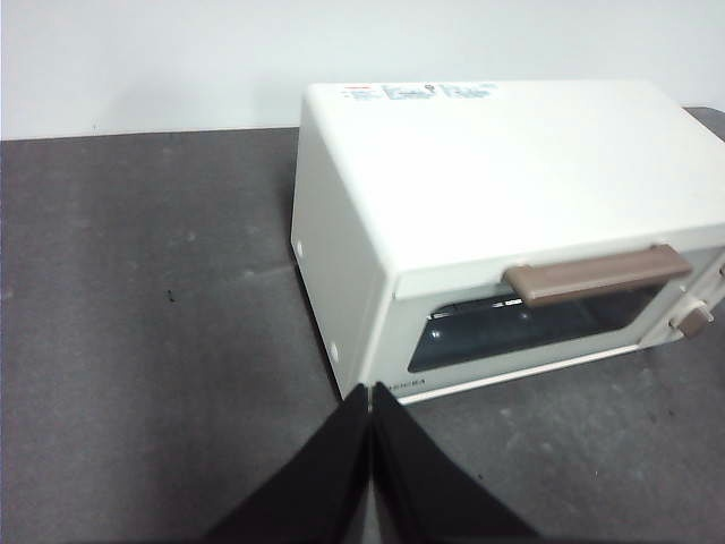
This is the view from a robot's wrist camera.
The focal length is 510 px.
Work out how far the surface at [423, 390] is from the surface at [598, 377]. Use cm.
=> 20.5
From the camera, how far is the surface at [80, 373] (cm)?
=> 43.2
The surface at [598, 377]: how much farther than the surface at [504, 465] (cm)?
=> 8.2
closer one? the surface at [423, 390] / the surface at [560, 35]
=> surface at [423, 390]
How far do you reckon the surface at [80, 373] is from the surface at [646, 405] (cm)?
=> 51.9
